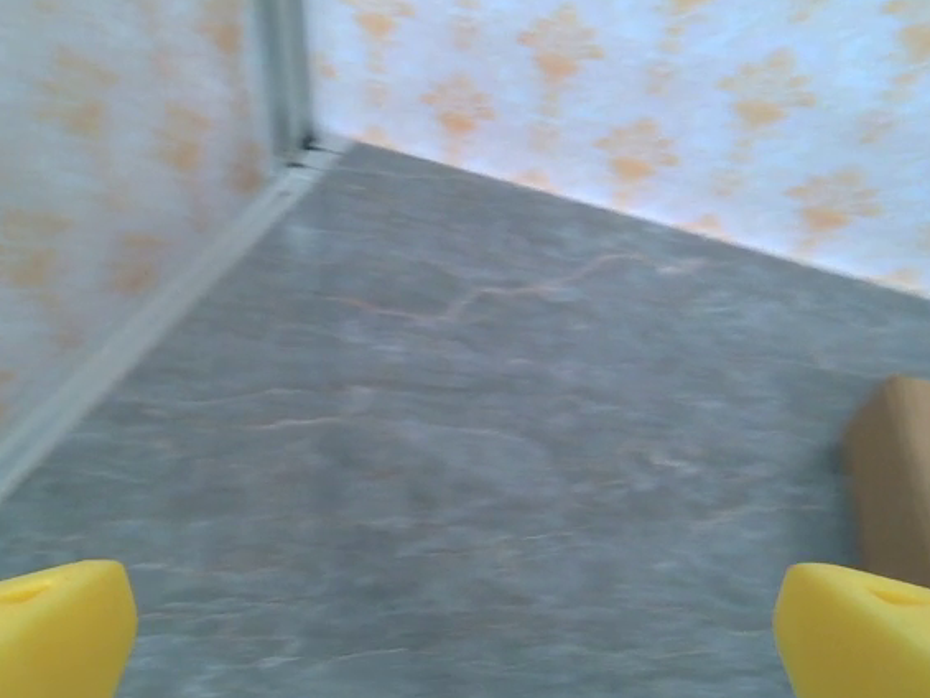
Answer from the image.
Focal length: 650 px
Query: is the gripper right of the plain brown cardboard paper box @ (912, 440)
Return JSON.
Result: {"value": false}
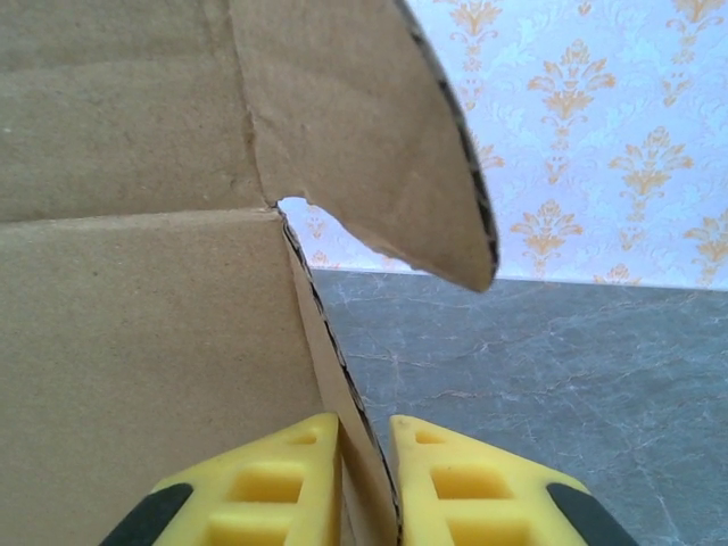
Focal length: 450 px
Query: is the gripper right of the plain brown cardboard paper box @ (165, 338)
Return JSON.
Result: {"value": true}
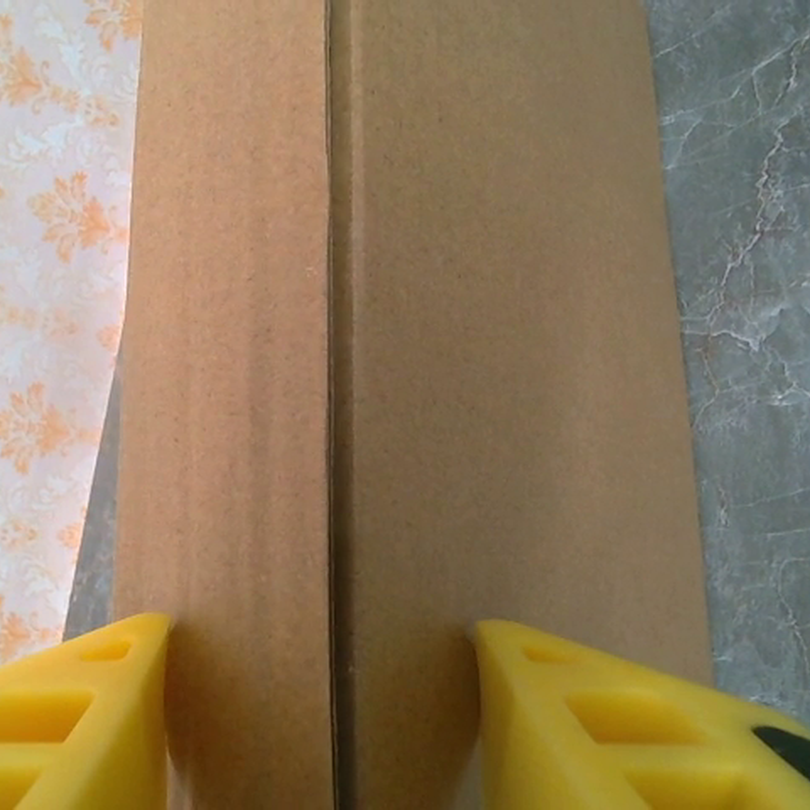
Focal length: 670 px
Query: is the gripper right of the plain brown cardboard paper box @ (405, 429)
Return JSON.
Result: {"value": false}
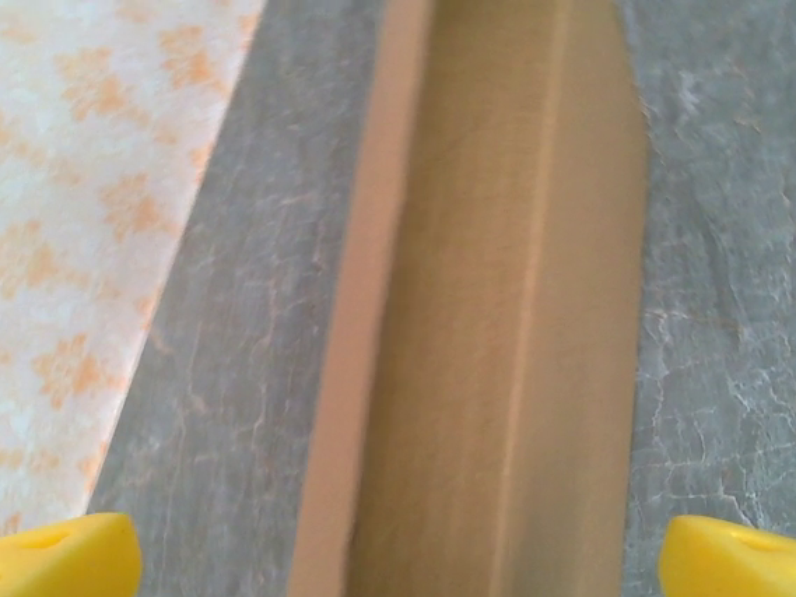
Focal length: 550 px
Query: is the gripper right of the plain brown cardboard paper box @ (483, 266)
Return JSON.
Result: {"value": false}
